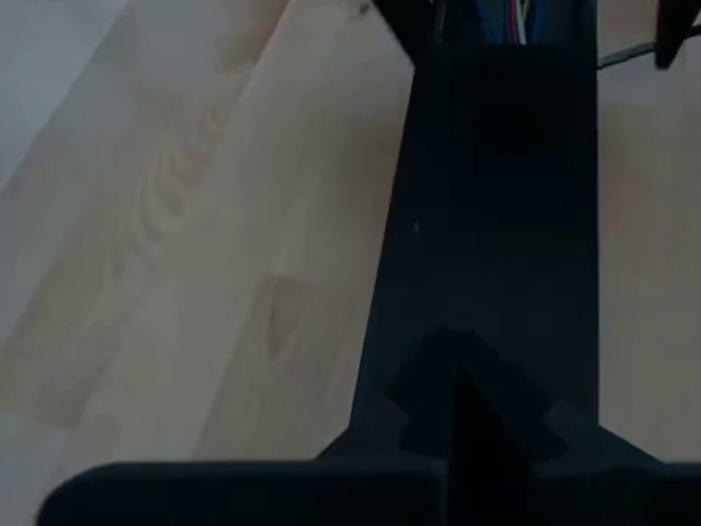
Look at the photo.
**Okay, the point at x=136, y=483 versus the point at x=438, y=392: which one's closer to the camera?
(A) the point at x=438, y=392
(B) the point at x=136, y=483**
(B) the point at x=136, y=483

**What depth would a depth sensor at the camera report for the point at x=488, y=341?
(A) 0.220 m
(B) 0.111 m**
(B) 0.111 m

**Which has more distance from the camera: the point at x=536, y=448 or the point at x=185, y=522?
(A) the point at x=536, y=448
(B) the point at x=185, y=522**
(A) the point at x=536, y=448

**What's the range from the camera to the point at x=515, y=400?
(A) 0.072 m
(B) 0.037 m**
(A) 0.072 m

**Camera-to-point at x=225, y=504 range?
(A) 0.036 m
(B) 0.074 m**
(A) 0.036 m

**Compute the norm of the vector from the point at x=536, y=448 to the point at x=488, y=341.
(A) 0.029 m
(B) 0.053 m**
(B) 0.053 m

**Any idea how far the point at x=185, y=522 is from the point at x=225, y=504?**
0.003 m

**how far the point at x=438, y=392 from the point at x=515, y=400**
0.011 m

